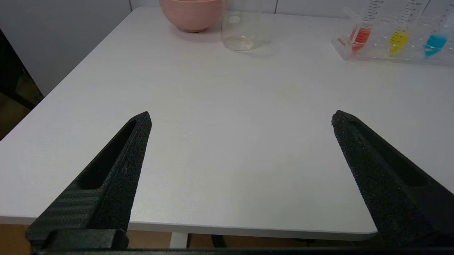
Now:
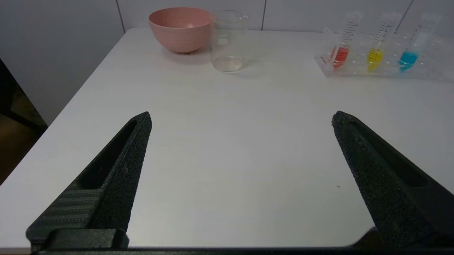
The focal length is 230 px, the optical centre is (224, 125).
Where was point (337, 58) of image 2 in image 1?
[357, 40]
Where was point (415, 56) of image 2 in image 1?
[443, 40]
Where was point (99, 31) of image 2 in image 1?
[106, 9]
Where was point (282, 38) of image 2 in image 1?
[297, 21]
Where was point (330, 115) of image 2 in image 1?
[349, 98]
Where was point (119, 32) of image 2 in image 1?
[126, 10]
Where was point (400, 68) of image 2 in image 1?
[426, 53]
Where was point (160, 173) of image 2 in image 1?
[163, 148]
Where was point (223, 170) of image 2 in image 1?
[233, 148]
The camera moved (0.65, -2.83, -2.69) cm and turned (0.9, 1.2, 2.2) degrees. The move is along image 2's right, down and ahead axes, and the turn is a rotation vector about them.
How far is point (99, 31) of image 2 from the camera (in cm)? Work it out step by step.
Same point in image 1: (106, 9)
Lens distortion: small
Without the rotation = (106, 9) rotated by (-0.9, -1.2, -2.2) degrees = (96, 17)
Disparity in y = 17 - 31 = -14 px
Pixels from centre = 17 - 125 = -108 px
Depth = (focal length * move down - pixels from centre * move ahead) / disparity = (230 * (-2.83) - (-108) * (-2.69)) / (-14) = (-650.9 - 290.52) / (-14) = -941.42 / (-14) = 67.2 cm
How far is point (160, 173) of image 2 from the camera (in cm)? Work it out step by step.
Same point in image 1: (163, 148)
Lens distortion: small
Without the rotation = (163, 148) rotated by (-0.9, -1.2, -2.2) degrees = (159, 154)
Disparity in y = 154 - 173 = -19 px
Pixels from centre = 154 - 125 = 29 px
Depth = (focal length * move down - pixels from centre * move ahead) / disparity = (230 * (-2.83) - 29 * (-2.69)) / (-19) = (-650.9 - (-78.01)) / (-19) = -572.89 / (-19) = 30.2 cm
